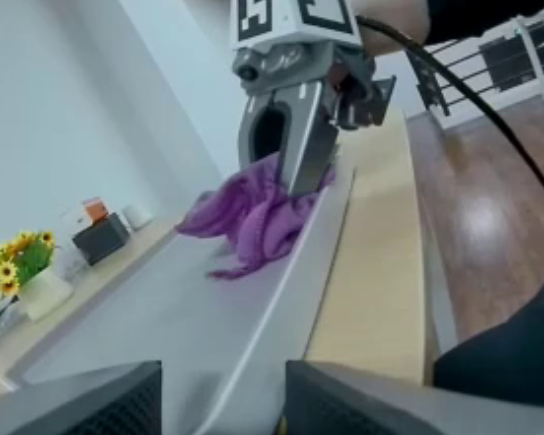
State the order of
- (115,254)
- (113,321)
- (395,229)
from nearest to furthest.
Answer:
(395,229), (113,321), (115,254)

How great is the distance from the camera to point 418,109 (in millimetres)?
3691

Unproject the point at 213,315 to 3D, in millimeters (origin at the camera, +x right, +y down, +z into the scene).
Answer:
(-36, 64, 183)

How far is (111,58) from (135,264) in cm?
128.0

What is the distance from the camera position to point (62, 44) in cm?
98.6

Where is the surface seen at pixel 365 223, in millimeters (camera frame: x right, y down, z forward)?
(69, 4, 219)

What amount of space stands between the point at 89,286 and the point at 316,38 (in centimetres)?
55.3

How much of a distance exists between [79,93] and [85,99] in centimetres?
3.6

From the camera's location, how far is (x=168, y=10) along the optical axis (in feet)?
4.186

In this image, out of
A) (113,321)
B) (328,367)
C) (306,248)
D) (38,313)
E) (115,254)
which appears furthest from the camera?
(115,254)

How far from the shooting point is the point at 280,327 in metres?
0.129

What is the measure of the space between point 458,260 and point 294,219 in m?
1.286

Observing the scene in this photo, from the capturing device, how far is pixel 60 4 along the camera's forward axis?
39.46 inches

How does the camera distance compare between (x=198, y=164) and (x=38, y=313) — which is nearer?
(x=38, y=313)

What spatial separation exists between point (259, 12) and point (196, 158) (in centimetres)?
111.4

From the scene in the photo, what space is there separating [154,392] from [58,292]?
1.789 ft

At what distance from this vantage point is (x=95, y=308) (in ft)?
0.941

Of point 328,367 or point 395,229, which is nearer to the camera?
point 328,367

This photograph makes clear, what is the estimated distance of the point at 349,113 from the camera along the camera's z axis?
25.0cm

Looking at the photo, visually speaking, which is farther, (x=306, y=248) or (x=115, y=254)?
(x=115, y=254)

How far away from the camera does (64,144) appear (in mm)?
920

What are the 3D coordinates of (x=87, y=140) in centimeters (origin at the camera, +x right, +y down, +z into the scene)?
(-72.0, -31.2, 101.3)

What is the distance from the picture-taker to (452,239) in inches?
53.07
